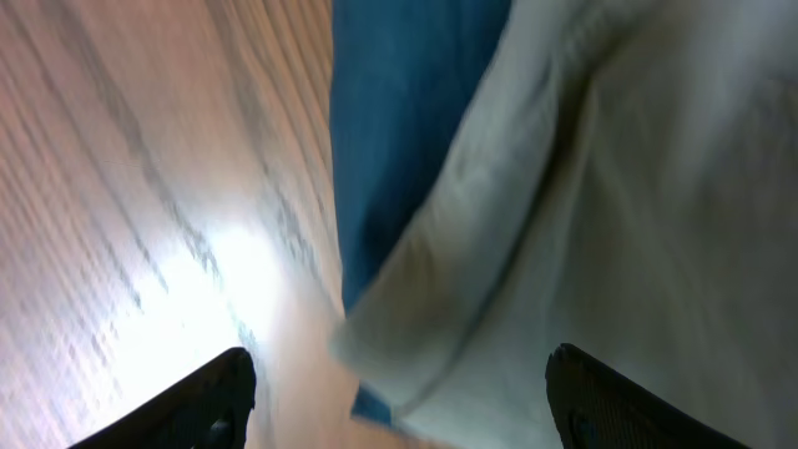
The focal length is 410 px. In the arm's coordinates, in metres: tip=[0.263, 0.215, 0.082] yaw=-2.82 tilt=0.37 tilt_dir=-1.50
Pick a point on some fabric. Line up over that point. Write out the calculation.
Fabric: pixel (414, 44)
Going straight down, the gripper lands at: (381, 278)
Gap right in the image ≈ 0.010 m
Gap up in the image ≈ 0.091 m
Image right, in the arm's axes = (cos(yaw), sin(yaw)) = (cos(-2.82), sin(-2.82)) = (-0.949, -0.316)
Image up, in the arm's axes = (-sin(yaw), cos(yaw)) = (0.316, -0.949)
Move = gap right × image right + gap up × image up = 0.010 × (-0.949, -0.316) + 0.091 × (0.316, -0.949) = (0.019, -0.090) m
New position = tip + move = (0.263, 0.215) + (0.019, -0.090) = (0.282, 0.125) m
Length of the move = √(0.019² + (-0.090)²) = 0.092 m
Lined up before moving (within 0.02 m)? 0.092 ≥ 0.02, so no
